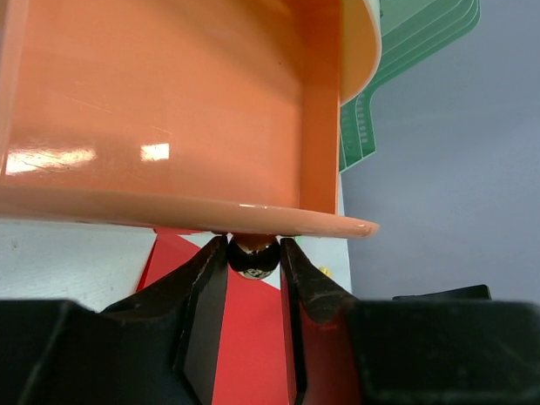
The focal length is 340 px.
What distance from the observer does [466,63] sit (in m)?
0.65

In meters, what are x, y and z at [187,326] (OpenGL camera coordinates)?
(-0.019, -0.029, -0.079)

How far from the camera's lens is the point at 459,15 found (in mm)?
482

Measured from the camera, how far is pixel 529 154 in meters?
0.62

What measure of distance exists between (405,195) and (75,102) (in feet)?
2.35

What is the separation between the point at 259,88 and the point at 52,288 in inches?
8.87

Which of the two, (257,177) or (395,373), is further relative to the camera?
(257,177)

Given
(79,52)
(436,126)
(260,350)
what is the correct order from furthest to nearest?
(436,126), (260,350), (79,52)

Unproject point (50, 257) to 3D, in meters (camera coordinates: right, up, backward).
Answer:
(-0.175, -0.044, -0.267)

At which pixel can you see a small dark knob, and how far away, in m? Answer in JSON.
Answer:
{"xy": [253, 256], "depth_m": 0.137}

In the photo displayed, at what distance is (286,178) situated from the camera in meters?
0.22

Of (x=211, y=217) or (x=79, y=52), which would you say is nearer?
(x=211, y=217)

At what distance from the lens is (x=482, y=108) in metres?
0.65

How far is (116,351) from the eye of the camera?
50 millimetres

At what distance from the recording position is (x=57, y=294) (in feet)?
0.89

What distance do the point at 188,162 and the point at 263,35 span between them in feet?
0.31

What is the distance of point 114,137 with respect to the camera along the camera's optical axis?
5.33 inches

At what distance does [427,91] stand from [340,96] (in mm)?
559
